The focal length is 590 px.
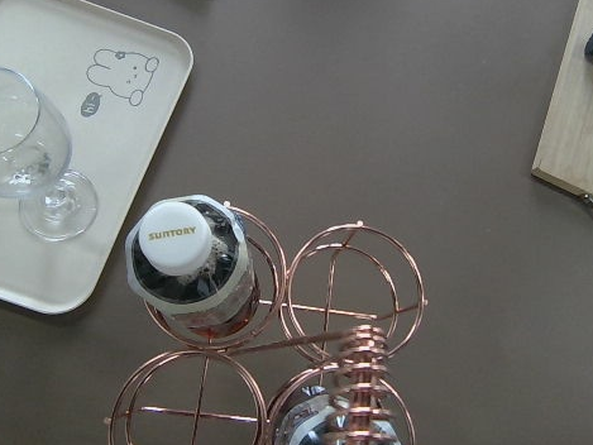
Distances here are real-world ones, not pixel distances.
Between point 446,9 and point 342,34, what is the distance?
5.43 inches

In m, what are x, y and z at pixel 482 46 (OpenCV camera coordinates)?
(0.219, -0.208, 0.680)

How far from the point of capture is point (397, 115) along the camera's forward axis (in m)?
0.64

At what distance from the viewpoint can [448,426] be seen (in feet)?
1.81

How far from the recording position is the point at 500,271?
0.60 m

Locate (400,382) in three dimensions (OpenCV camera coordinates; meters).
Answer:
(0.098, 0.150, 0.558)

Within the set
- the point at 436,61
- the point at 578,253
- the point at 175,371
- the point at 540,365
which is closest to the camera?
the point at 175,371

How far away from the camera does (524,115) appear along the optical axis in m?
0.66

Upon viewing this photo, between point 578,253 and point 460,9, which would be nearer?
point 578,253

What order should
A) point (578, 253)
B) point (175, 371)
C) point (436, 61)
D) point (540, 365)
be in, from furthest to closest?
point (436, 61) → point (578, 253) → point (540, 365) → point (175, 371)

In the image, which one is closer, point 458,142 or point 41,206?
point 41,206

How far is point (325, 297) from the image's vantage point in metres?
0.57

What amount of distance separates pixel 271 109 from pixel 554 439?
16.87 inches

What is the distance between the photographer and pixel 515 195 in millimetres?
630

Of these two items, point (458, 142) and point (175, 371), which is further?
point (458, 142)

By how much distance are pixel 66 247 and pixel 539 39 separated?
57.9 cm

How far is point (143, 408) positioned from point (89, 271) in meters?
0.13

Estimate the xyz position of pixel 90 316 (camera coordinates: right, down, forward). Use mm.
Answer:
(-184, 84, 534)

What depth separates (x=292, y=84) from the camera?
629 mm

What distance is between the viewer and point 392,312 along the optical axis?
0.56 metres

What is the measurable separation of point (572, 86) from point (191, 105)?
0.43m

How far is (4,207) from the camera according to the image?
548 millimetres

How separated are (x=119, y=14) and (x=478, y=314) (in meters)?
0.48
